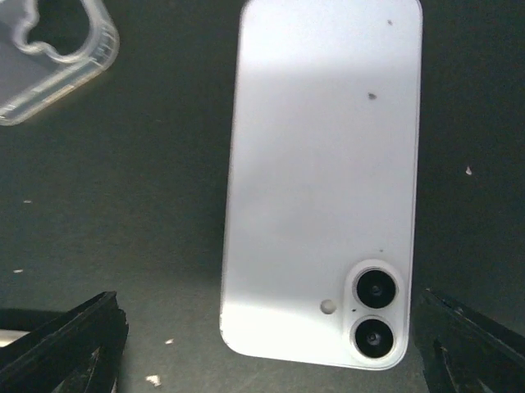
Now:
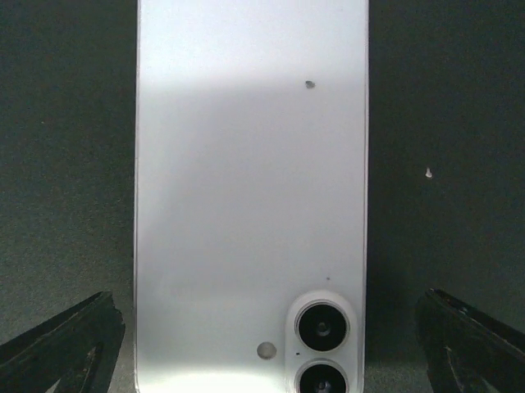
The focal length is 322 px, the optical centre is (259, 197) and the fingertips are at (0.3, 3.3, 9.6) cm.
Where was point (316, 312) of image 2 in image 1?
[371, 277]
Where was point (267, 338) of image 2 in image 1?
[330, 295]
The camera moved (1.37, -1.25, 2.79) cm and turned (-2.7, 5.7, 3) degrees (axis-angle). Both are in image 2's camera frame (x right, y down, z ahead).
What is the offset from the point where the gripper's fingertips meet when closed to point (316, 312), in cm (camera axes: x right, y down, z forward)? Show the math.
Match in image 1: (371, 277)
Lens distortion: small
Without the rotation = (371, 277) rotated by (2.7, -5.7, -3) degrees = (339, 254)
Shift in y = 254 - 312 = -58 px
Pixels from centre = 254 - 197 = 57 px
Depth = (focal length * move down - pixels from centre * move ahead) / shift = (322 * (-1.25) - 57 * 2.79) / (-58) = (-402.5 - 159.03) / (-58) = -561.53 / (-58) = 9.7 cm
Right of the camera = (x - centre x) * depth / focal length = (316 - 259) * 9.7 / 322 = 1.7 cm
Down from the camera = (y - centre y) * depth / focal length = (312 - 197) * 9.7 / 322 = 3.5 cm
From the fingertips = (right, down, depth) - fingertips = (1.7, 3.5, 9.7) - (0.3, 3.3, 9.6) = (1.4, 0.2, 0.1) cm
Between the fingers? yes
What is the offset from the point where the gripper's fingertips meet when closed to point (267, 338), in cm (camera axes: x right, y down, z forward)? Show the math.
Match in image 1: (330, 295)
Lens distortion: small
Without the rotation = (330, 295) rotated by (2.7, -5.7, -3) degrees = (301, 274)
Shift in y = 274 - 338 = -64 px
Pixels from centre = 274 - 197 = 77 px
Depth = (focal length * move down - pixels from centre * move ahead) / shift = (322 * (-1.25) - 77 * 2.79) / (-64) = (-402.5 - 214.83) / (-64) = -617.33 / (-64) = 9.6 cm
Right of the camera = (x - centre x) * depth / focal length = (267 - 259) * 9.6 / 322 = 0.2 cm
Down from the camera = (y - centre y) * depth / focal length = (338 - 197) * 9.6 / 322 = 4.2 cm
From the fingertips = (right, down, depth) - fingertips = (0.2, 4.2, 9.6) - (0.3, 3.3, 9.6) = (-0.1, 0.9, 0.0) cm
Between the fingers? yes
